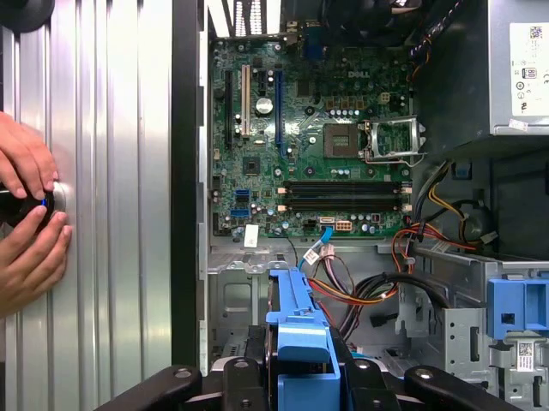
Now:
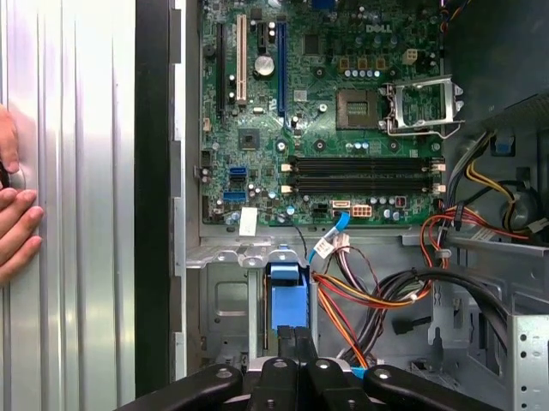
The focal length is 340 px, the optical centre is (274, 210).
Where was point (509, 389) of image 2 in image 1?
[443, 363]
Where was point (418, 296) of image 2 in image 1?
[387, 295]
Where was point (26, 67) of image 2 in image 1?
[66, 104]
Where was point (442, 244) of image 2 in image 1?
[409, 253]
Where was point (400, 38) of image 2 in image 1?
[376, 83]
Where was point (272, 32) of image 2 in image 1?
[270, 79]
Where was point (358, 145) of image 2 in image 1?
[341, 171]
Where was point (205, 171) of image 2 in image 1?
[216, 193]
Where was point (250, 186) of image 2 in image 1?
[253, 205]
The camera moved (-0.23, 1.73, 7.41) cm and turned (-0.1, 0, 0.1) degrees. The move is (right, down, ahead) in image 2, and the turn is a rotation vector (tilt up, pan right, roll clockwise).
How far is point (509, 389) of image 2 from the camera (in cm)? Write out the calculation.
In image 1: (443, 363)
Lens distortion: small
Corrected for the turn = (443, 363) rotated by (0.1, 0, -0.1) degrees = (443, 362)
Shift in x = 443 - 509 = -66 px
Pixels from centre = 443 - 274 = 169 px
Depth = (focal length * move right - pixels from centre * move ahead) / shift = (340 * (-0.23) - 169 * 7.41) / (-66) = (-78.2 - 1252.29) / (-66) = -1330.49 / (-66) = 20.2 cm
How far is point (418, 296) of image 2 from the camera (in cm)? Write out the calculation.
In image 1: (387, 295)
Lens distortion: small
Corrected for the turn = (387, 295) rotated by (0.1, 0, -0.1) degrees = (387, 294)
Shift in x = 387 - 418 = -31 px
Pixels from centre = 387 - 274 = 113 px
Depth = (focal length * move right - pixels from centre * move ahead) / shift = (340 * (-0.23) - 113 * 7.41) / (-31) = (-78.2 - 837.33) / (-31) = -915.53 / (-31) = 29.5 cm
